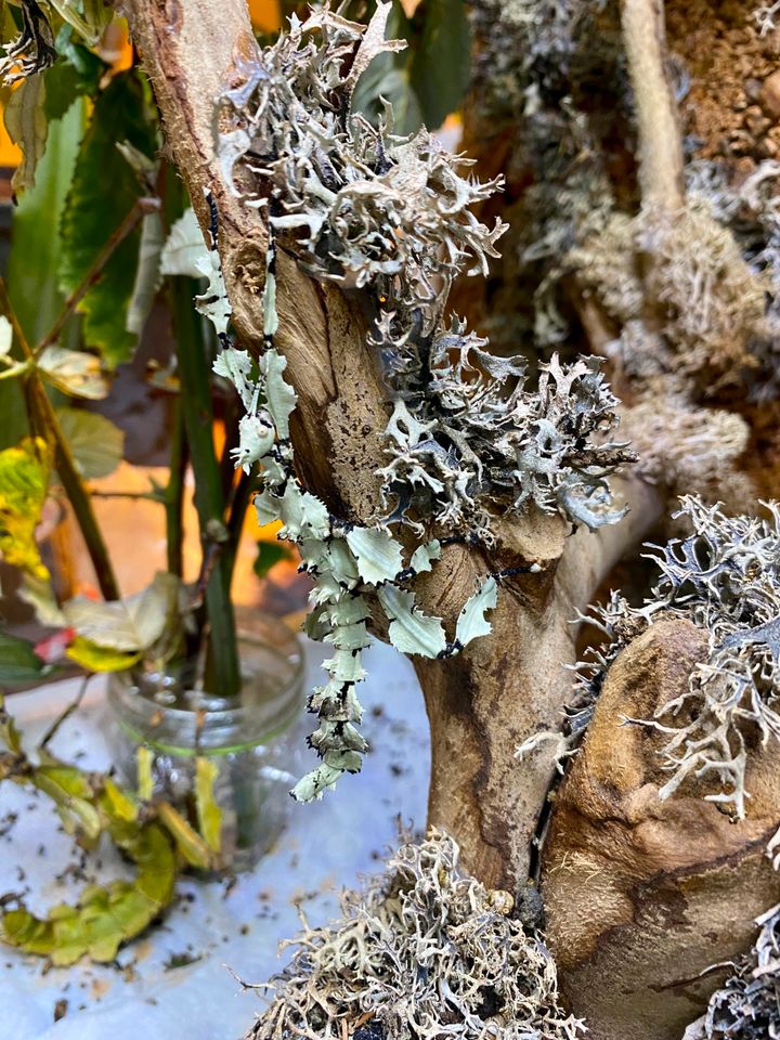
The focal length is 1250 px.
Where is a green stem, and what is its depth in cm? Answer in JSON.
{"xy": [206, 485], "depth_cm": 51.3}
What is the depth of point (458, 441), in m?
0.38
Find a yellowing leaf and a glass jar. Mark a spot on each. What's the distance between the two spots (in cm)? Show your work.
Yellowing leaf: at (126, 616), depth ≈ 53.1 cm
Glass jar: at (220, 736), depth ≈ 53.7 cm
Offset across the image ≈ 6.5 cm
Depth offset = 53.7 − 53.1 = 0.6 cm
Distance = √(offset across the image² + depth offset²) = √(6.5² + 0.6²) = 6.5 cm
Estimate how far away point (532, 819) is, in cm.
40.7
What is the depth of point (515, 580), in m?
0.40
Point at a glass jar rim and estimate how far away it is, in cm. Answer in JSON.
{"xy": [217, 717], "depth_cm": 53.8}
